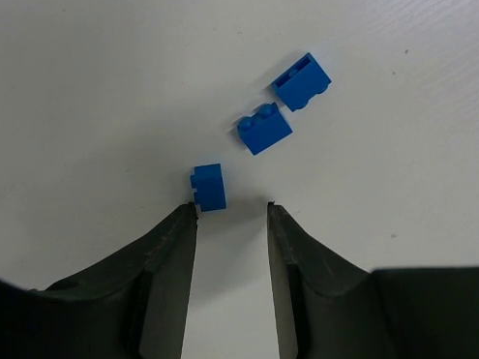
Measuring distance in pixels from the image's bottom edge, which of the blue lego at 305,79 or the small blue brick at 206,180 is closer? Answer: the small blue brick
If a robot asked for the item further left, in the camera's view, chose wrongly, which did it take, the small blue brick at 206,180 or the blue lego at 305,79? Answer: the blue lego
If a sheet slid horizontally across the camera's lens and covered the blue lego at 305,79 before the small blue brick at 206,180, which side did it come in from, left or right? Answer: right
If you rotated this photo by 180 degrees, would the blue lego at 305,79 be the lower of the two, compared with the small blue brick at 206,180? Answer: yes
